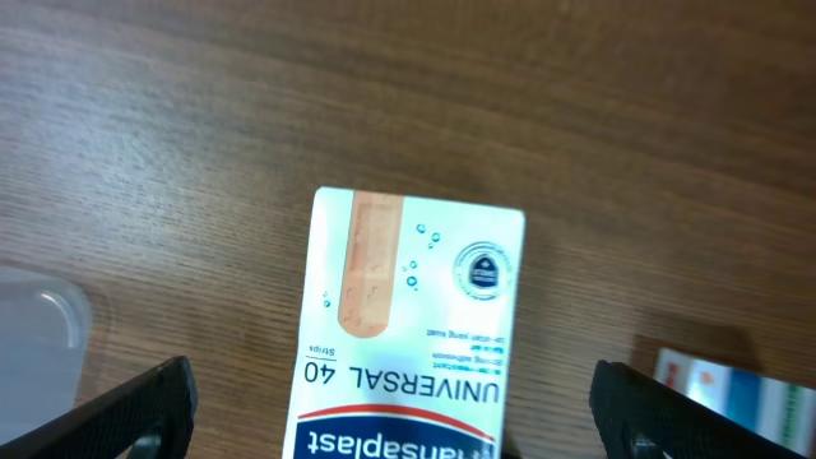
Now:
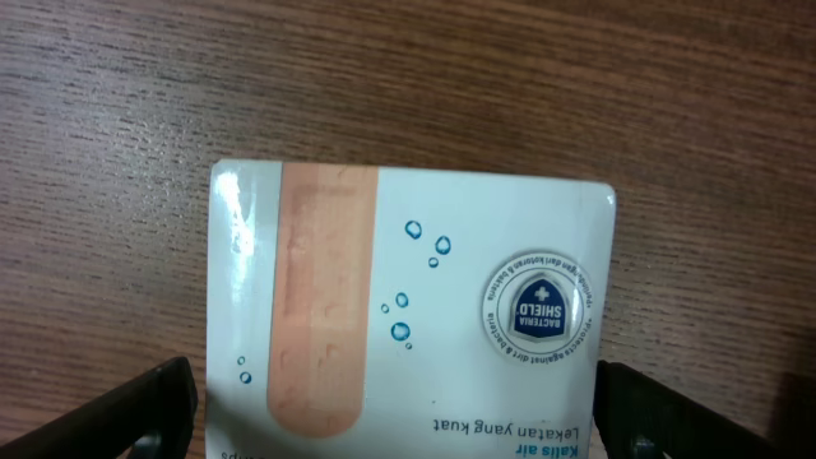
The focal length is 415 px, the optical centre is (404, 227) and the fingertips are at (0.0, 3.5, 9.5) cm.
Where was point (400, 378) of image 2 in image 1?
[410, 306]
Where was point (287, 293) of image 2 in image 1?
[352, 259]
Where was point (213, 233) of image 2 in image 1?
[314, 226]
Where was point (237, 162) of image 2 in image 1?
[330, 189]
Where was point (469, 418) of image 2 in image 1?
[446, 329]
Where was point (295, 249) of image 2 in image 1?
[358, 235]
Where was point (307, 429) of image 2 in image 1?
[359, 332]
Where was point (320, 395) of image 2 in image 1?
[367, 314]
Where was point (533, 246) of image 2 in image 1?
[481, 240]
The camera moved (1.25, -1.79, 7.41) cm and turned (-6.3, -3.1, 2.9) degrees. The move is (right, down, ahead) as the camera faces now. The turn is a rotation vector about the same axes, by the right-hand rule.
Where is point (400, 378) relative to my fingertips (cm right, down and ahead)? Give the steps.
Same point in image 1: (410, 306)
Lens distortion: small
Without the rotation = (410, 306) rotated by (6.3, 3.1, -2.9) degrees = (435, 259)
Shift in y = 259 - 378 = -119 px
Pixels from centre = 259 - 227 = 32 px
Depth = (focal length · move down - pixels from centre · move ahead) / shift = (415 · (-1.79) - 32 · 7.41) / (-119) = (-742.85 - 237.12) / (-119) = -979.97 / (-119) = 8.2 cm
Right of the camera = (x - centre x) · depth / focal length = (400 - 404) · 8.2 / 415 = -0.1 cm
Down from the camera = (y - centre y) · depth / focal length = (378 - 227) · 8.2 / 415 = 3.0 cm
Offset = (right, down, depth) - fingertips = (-0.1, 3.0, 8.2) - (0.0, 3.5, 9.5) = (-0.1, -0.5, -1.3) cm
Between the fingers? yes
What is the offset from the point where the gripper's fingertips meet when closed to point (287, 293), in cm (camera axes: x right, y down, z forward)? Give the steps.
Same point in image 1: (352, 259)
Lens distortion: small
Without the rotation = (352, 259) rotated by (6.3, 3.1, -2.9) degrees = (375, 215)
Shift in x = 375 - 287 = 88 px
Pixels from centre = 375 - 404 = -29 px
Depth = (focal length · move right - pixels from centre · move ahead) / shift = (415 · 1.25 - (-29) · 7.41) / 88 = (518.75 - (-214.89)) / 88 = 733.64 / 88 = 8.3 cm
Right of the camera = (x - centre x) · depth / focal length = (287 - 404) · 8.3 / 415 = -2.3 cm
Down from the camera = (y - centre y) · depth / focal length = (293 - 227) · 8.3 / 415 = 1.3 cm
Offset = (right, down, depth) - fingertips = (-2.3, 1.3, 8.3) - (0.0, 3.5, 9.5) = (-2.3, -2.2, -1.2) cm
Between the fingers? no
